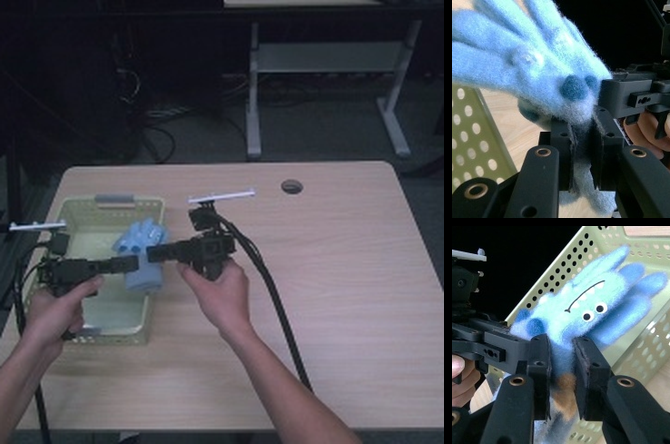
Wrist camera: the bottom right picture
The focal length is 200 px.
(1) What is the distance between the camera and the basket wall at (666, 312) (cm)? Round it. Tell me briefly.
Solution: The camera is 17 centimeters from the basket wall at (666, 312).
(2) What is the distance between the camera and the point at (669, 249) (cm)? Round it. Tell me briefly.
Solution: The camera is 26 centimeters from the point at (669, 249).
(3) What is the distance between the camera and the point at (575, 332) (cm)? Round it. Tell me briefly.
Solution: The camera is 9 centimeters from the point at (575, 332).
